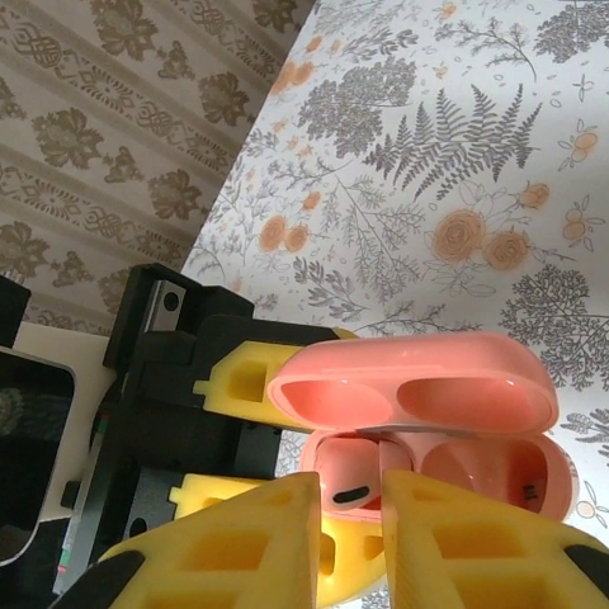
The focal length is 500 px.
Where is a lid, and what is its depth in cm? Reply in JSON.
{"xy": [410, 392], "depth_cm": 9.9}
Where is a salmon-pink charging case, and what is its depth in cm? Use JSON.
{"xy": [461, 405], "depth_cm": 10.0}
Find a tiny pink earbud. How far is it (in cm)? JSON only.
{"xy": [348, 462], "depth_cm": 10.7}
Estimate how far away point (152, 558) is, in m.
0.062
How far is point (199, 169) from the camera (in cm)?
65.8
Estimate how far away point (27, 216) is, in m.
0.555
